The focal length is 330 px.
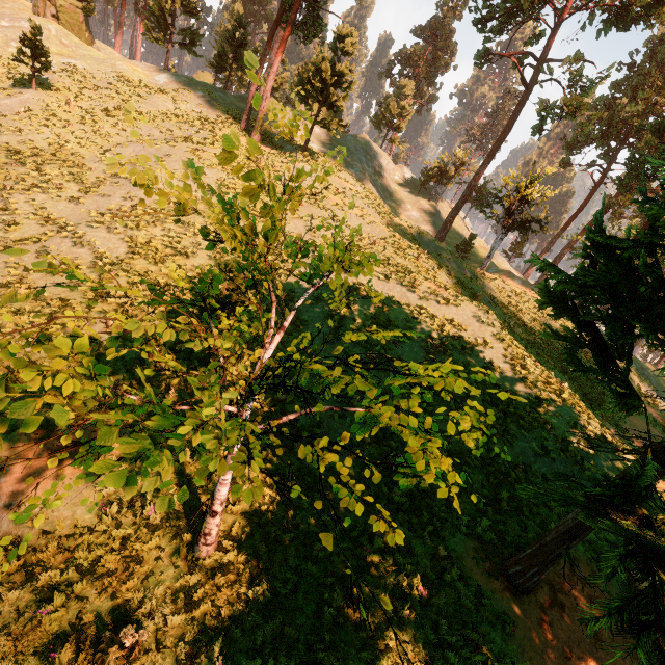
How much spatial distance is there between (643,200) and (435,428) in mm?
5283

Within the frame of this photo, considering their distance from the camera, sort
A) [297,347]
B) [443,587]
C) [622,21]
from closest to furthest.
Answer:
[443,587], [297,347], [622,21]

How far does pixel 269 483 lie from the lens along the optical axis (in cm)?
825

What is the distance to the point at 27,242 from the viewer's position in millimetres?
12812

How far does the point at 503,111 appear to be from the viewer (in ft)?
221

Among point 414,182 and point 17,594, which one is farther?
point 414,182

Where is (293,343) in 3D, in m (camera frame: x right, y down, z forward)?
(-0.84, 0.23, 7.16)

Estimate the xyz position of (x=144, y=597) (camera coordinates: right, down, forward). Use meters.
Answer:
(-3.34, 4.73, 5.92)

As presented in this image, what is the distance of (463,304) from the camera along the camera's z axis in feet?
53.9

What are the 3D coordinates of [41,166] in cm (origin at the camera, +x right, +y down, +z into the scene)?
(-1448, -823, 1652)

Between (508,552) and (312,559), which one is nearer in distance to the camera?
(312,559)

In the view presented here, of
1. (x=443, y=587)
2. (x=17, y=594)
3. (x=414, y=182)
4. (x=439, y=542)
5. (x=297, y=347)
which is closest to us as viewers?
(x=17, y=594)

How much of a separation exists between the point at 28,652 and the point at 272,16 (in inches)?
3573

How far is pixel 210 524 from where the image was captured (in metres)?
6.37

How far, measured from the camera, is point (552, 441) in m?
11.6

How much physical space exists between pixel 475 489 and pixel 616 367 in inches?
197

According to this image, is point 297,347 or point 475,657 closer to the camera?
point 475,657

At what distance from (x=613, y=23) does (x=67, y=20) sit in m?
47.7

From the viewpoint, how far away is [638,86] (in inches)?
1563

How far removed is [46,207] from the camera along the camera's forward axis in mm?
14562

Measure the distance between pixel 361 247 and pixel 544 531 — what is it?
14.5 metres

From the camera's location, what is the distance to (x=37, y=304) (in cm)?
1058

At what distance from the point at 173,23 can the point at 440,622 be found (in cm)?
4911
